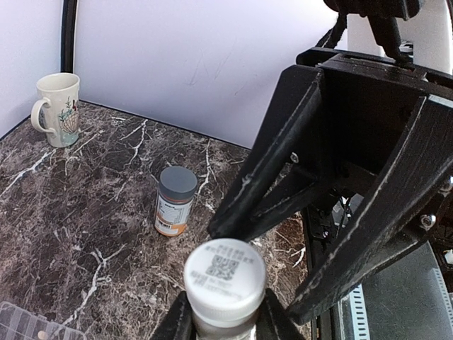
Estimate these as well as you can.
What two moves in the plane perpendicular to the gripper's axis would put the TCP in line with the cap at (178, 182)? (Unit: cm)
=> 5.9cm left, 5.7cm down
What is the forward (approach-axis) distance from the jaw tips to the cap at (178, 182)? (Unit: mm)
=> approximately 224mm
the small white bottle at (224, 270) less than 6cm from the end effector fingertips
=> yep
